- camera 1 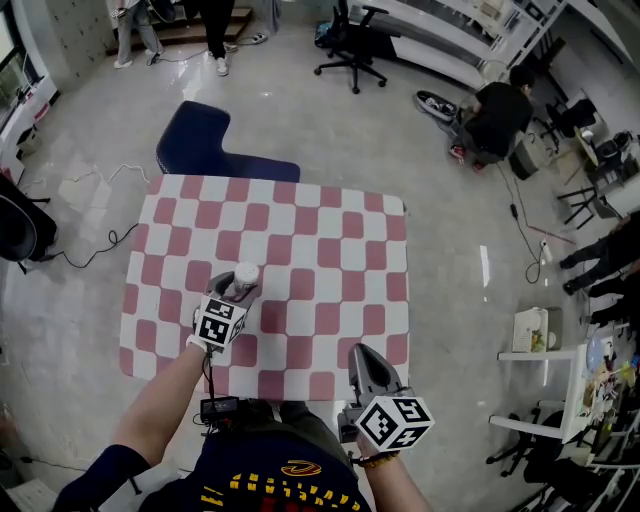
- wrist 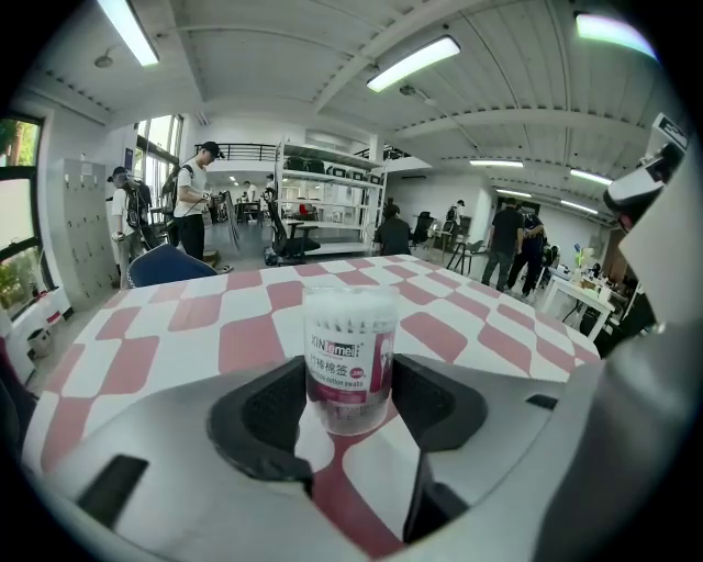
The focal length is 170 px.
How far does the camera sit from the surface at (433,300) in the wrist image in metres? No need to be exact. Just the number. 0.3
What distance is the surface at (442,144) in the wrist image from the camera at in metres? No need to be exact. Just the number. 3.1
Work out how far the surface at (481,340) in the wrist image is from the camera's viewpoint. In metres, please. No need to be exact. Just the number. 0.2
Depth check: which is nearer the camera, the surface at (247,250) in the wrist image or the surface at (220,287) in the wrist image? surface at (220,287) in the wrist image
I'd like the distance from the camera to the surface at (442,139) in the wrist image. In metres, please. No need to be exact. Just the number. 2.9
